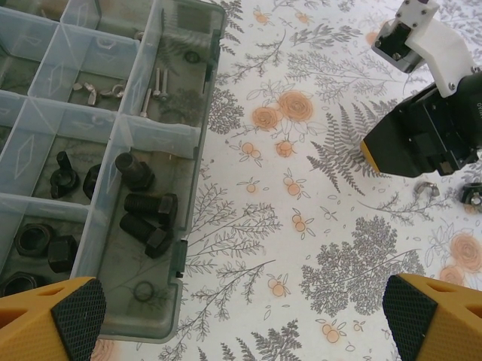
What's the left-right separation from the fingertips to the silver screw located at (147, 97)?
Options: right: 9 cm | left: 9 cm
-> left: 9 cm
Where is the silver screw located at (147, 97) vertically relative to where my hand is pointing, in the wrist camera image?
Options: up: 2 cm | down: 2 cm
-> up: 2 cm
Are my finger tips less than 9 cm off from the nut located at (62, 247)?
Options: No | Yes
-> No
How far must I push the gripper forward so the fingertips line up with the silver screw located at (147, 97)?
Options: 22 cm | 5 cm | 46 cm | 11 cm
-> 22 cm
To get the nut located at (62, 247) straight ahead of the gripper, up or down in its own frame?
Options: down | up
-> down
